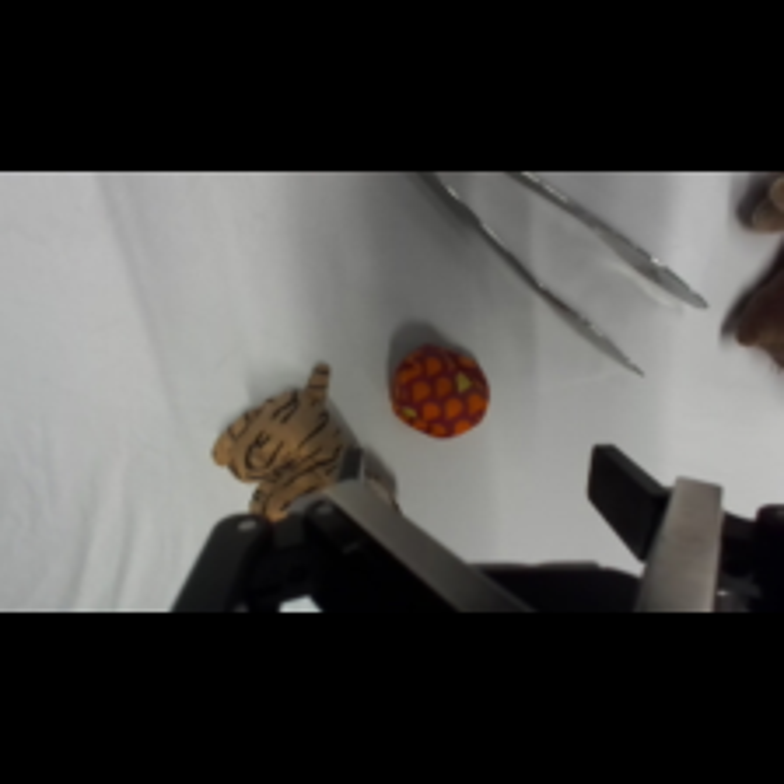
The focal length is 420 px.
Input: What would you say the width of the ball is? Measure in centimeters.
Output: 6.5 cm
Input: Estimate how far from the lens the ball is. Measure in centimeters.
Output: 27.2 cm
